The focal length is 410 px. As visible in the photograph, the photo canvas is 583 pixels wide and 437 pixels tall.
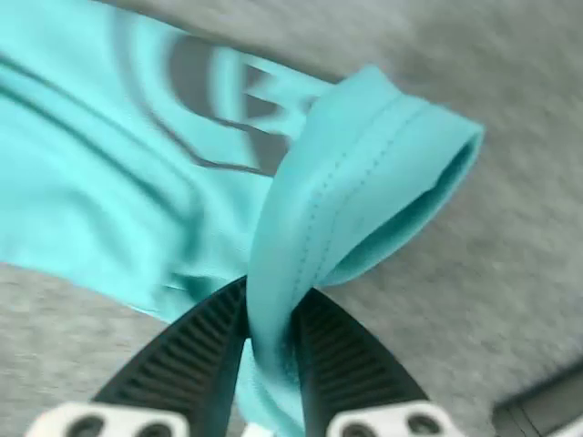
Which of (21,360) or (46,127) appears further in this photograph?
(21,360)

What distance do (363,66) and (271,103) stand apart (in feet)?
0.145

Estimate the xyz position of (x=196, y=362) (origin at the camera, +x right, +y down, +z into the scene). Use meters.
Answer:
(-0.023, 0.032, 0.092)

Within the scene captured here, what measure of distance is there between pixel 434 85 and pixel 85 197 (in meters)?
0.166

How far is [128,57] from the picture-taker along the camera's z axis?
16.8 cm

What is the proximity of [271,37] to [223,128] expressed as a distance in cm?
4.3

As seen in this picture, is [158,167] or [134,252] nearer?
[158,167]

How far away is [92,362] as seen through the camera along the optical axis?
231mm

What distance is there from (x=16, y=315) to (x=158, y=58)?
158 millimetres

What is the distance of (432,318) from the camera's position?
22.4 cm

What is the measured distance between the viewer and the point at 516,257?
0.210m

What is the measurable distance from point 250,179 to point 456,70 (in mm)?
101

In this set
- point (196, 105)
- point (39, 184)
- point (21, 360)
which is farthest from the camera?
point (21, 360)

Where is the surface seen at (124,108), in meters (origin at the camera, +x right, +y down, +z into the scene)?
(-0.071, -0.045, 0.167)

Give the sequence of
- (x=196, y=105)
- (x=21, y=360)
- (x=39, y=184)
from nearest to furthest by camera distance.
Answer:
(x=196, y=105) → (x=39, y=184) → (x=21, y=360)

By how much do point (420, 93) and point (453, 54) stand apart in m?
0.020

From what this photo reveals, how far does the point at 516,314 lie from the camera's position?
22.3 cm

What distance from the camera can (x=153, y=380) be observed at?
8.5 cm

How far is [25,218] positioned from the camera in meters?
0.197

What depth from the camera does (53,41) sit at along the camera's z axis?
166 mm

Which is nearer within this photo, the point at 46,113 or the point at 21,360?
the point at 46,113

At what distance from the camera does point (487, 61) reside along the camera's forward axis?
6.95 inches

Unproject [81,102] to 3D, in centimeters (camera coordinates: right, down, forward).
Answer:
(-9.0, -4.8, 16.9)
